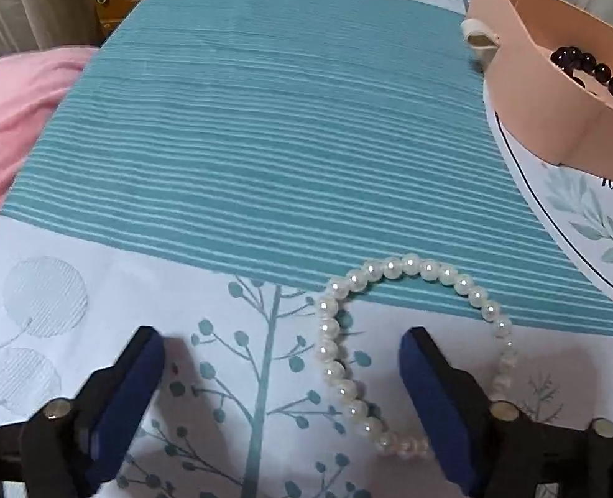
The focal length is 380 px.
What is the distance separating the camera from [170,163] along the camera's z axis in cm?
15.2

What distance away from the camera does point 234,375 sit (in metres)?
0.117

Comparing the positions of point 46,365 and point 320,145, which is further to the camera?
point 320,145

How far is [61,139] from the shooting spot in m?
0.155

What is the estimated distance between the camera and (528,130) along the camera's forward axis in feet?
0.539

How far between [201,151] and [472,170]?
0.397 ft

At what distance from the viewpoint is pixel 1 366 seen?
0.353 ft

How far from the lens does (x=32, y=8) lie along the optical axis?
704 mm

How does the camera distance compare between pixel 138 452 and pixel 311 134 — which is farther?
pixel 311 134

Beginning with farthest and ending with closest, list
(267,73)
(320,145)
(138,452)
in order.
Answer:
(267,73) → (320,145) → (138,452)

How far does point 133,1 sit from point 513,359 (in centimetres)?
116.9

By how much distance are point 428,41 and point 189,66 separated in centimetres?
14.5

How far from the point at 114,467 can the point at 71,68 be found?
46.4cm

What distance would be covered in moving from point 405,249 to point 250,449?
8.9cm

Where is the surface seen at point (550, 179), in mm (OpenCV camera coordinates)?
(125, -33, 164)

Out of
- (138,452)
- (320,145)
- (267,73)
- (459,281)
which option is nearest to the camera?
(138,452)

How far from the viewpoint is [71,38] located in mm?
890

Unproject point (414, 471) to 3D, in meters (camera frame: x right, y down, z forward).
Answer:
(0.036, 0.072, 0.106)

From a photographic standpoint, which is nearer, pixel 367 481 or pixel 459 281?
pixel 367 481

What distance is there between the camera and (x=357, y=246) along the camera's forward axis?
0.460ft

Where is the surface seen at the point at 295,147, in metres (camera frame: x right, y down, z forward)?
(-0.004, -0.043, 0.159)

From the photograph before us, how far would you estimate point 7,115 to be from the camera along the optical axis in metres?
0.318

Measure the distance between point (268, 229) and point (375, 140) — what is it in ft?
0.213
